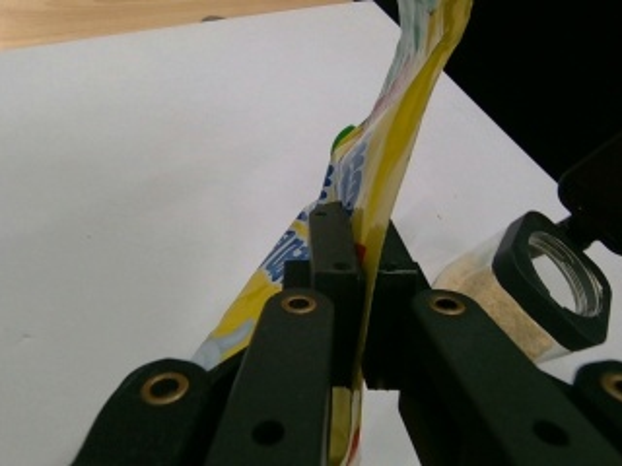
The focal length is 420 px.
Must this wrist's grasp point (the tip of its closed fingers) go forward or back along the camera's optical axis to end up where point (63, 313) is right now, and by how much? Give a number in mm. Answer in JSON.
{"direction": "forward", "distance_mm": 78}

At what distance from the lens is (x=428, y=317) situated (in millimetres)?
72

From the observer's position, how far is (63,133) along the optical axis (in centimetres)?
23.8

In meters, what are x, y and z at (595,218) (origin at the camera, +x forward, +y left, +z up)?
(0.276, -0.185, 0.009)

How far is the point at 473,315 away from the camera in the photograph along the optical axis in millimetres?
73

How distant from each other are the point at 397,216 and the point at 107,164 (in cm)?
21.2

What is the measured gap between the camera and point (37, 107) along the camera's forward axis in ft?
0.784

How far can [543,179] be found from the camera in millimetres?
486

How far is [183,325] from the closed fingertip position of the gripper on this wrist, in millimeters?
133

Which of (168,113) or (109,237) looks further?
(168,113)

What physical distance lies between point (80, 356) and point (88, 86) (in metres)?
0.172

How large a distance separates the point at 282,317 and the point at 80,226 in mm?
184

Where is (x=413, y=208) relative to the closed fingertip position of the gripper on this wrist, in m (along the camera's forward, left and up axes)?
(0.242, -0.077, 0.022)

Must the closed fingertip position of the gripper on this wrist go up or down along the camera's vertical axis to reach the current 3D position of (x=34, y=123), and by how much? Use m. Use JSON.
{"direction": "up", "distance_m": 0.064}

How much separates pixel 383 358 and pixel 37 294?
173 mm

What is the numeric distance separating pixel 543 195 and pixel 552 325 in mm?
277

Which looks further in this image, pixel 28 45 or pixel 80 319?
pixel 28 45

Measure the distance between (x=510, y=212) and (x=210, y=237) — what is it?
1.022 ft

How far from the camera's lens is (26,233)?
0.658 ft

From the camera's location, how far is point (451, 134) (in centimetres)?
44.6

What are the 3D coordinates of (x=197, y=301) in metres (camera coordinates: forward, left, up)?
(0.224, 0.061, -0.037)

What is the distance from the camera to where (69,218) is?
0.214 metres

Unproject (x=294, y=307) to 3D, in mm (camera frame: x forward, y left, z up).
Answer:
(77, 3, -14)

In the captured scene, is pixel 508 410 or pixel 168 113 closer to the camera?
pixel 508 410

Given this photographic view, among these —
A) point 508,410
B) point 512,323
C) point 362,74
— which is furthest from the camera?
point 362,74

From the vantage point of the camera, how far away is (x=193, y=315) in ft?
0.718

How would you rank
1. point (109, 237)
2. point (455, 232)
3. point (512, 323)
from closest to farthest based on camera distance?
1. point (109, 237)
2. point (512, 323)
3. point (455, 232)
